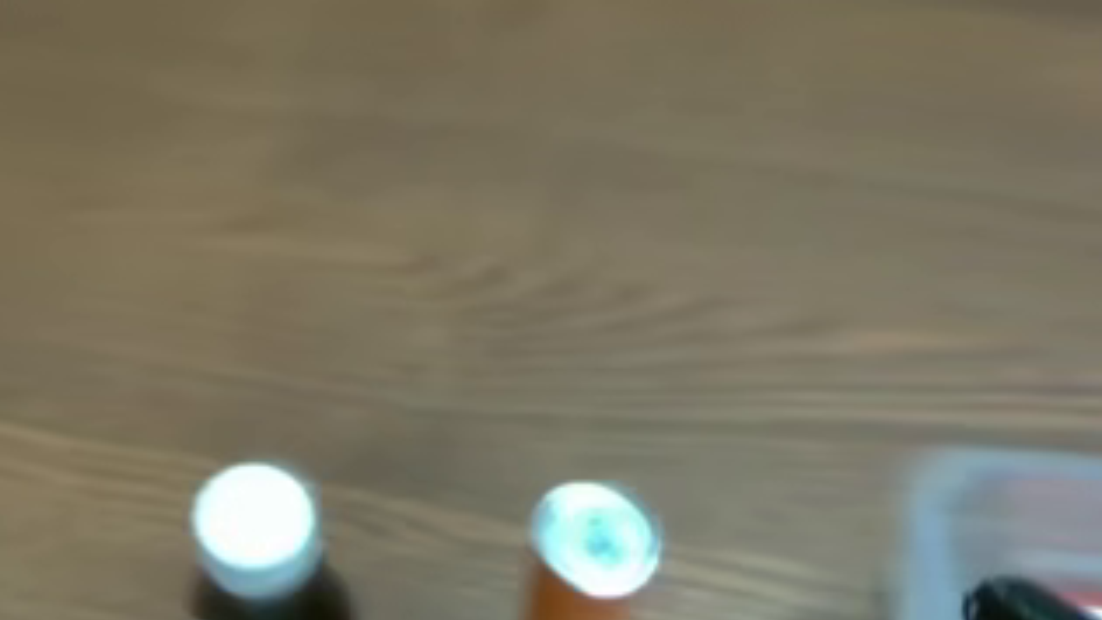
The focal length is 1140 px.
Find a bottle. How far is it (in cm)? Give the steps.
Pixel: (271, 604)
Edge pixels: (194, 598), (348, 598)
Size in the image = 348 − 194 = 154 px
Actual size ≈ 4.3 cm
Depth = focal length × actual size ÷ size in the image = 1140 × 4.3 ÷ 154 = 31.8 cm
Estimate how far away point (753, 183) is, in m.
0.539
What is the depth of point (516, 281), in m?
0.497
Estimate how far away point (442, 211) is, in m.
0.524
